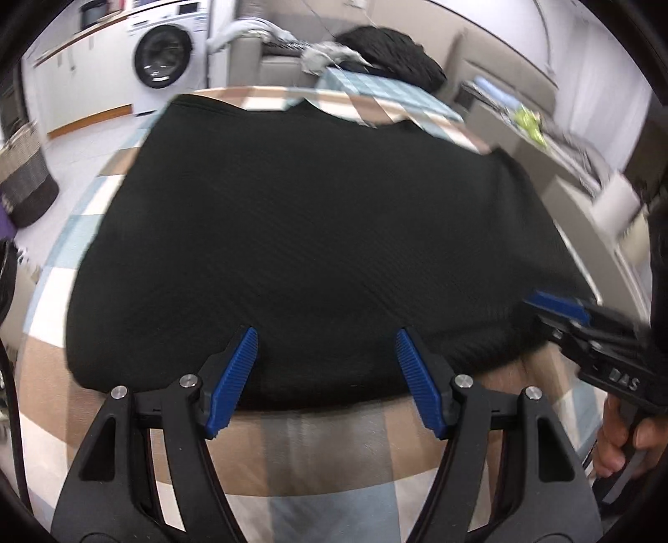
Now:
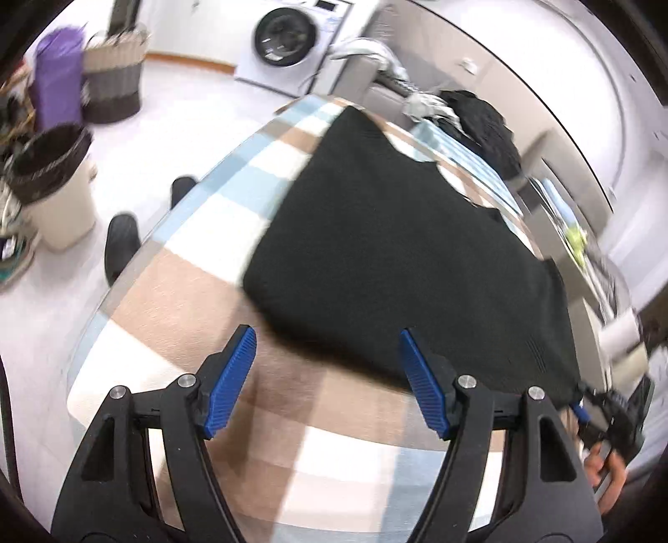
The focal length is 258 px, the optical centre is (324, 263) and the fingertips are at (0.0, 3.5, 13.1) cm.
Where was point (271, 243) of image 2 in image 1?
[79, 298]
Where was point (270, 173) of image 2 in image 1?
[95, 215]
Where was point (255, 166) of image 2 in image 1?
[86, 215]
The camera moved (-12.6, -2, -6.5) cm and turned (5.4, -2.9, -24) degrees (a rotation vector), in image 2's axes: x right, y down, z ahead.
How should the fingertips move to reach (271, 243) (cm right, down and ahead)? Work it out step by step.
In image 1: (79, 298)
Lens distortion: too large to triangulate
Depth ~ 18.3 cm
Right of the camera ~ -3.9 cm
Down from the camera ~ -1.5 cm
Offset = (right, down, depth) - fingertips = (-3.9, -1.5, 18.3) - (0.0, 3.5, 13.1) = (-3.9, -5.0, 5.2) cm
Would the fingertips close on that exact spot? no
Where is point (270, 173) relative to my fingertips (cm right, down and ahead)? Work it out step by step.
In image 1: (95, 215)
Lens distortion: too large to triangulate
Depth ~ 26.3 cm
Right of the camera ~ -5.9 cm
Down from the camera ~ -9.7 cm
Offset = (right, down, depth) - fingertips = (-5.9, -9.7, 26.3) - (0.0, 3.5, 13.1) = (-5.9, -13.2, 13.2) cm
Would the fingertips close on that exact spot? no
